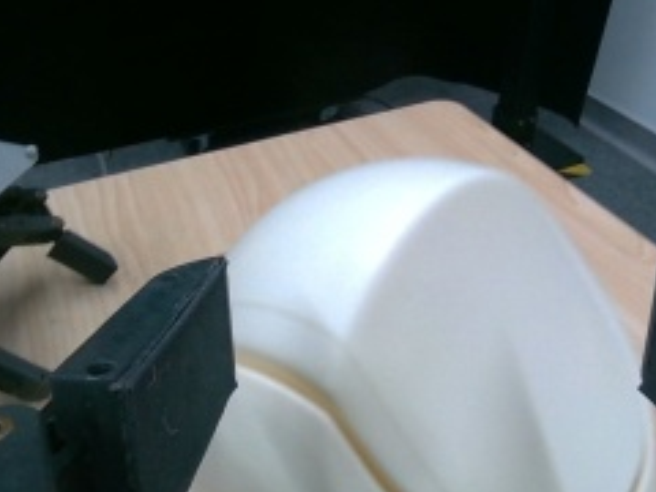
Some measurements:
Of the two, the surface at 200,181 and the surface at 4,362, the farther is the surface at 200,181.
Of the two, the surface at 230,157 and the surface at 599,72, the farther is the surface at 599,72.
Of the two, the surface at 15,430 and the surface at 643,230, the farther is the surface at 643,230.
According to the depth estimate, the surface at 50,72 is 1154 mm from the camera.
